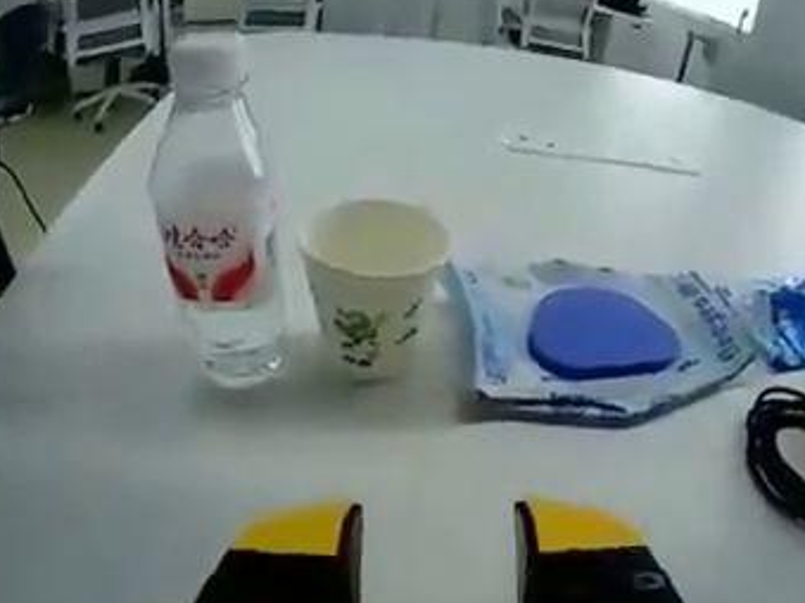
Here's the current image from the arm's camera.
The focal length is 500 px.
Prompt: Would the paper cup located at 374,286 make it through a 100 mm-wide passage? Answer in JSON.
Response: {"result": true}

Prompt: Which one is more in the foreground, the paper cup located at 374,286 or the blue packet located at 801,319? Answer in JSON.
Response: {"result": "paper cup"}

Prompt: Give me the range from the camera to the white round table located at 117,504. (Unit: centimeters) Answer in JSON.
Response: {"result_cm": 18.6}

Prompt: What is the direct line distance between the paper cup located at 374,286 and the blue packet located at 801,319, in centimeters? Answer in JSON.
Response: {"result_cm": 36.4}

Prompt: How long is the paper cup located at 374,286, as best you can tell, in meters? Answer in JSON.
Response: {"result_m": 0.096}

